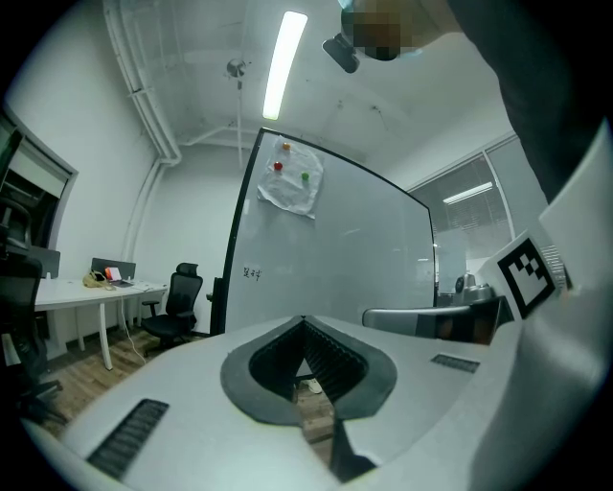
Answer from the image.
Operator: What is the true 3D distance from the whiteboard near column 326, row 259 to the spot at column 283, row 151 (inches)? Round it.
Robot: Close to 17 in.
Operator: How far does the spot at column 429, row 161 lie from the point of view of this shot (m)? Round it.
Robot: I'd say 1.50 m.
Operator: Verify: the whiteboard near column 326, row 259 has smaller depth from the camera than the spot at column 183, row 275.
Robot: Yes
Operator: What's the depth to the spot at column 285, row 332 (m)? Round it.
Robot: The camera is 0.08 m from the spot at column 285, row 332.
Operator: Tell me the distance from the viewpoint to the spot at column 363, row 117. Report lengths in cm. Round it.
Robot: Maybe 182 cm.
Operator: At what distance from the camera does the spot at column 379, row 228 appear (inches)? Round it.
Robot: Roughly 24 in from the viewpoint.
